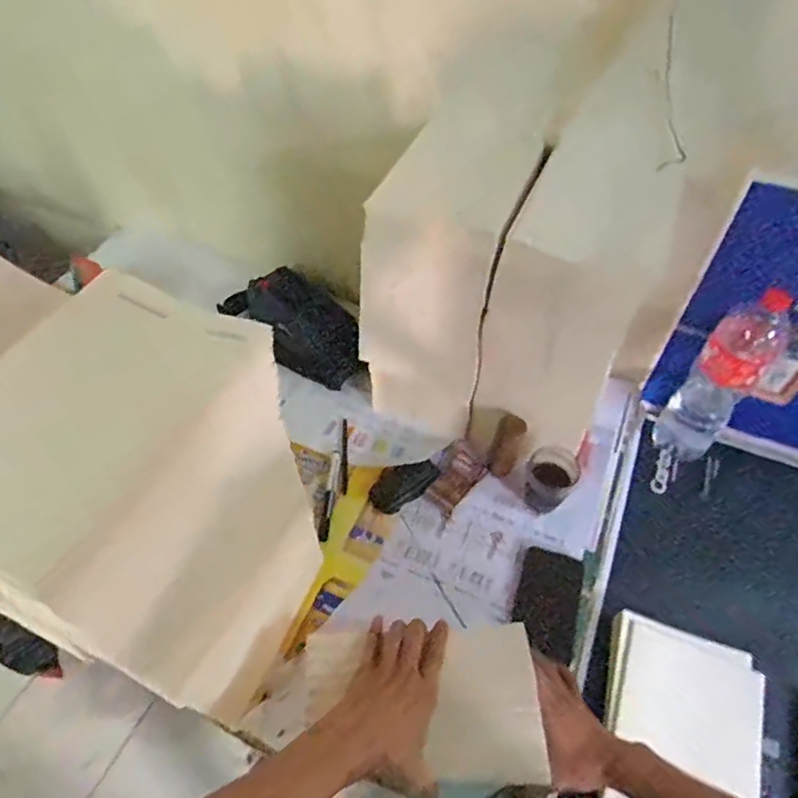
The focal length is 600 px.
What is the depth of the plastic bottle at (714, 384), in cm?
88.3
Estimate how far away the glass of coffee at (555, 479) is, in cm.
84.5
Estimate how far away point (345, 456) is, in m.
0.910
